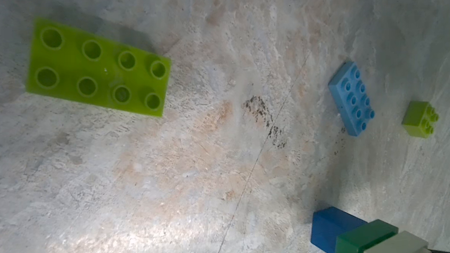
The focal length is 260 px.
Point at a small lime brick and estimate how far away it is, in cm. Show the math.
Location: (419, 114)
Endpoints: (414, 136), (427, 102)
Apparent size = √((427 − 414)² + (136 − 102)²) = 36 px
Physical size ≈ 4.2 cm
Distance from the camera = focal length × physical size / apparent size = 260 × 4.2 / 36 = 30.3 cm
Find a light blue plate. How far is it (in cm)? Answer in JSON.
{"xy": [351, 98], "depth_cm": 24.0}
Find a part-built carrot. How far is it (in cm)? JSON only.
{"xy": [370, 251], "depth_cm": 20.4}
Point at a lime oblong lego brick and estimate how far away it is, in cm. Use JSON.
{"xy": [98, 68], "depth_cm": 12.9}
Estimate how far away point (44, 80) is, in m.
0.118
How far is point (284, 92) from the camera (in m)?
0.216
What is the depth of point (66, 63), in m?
0.121
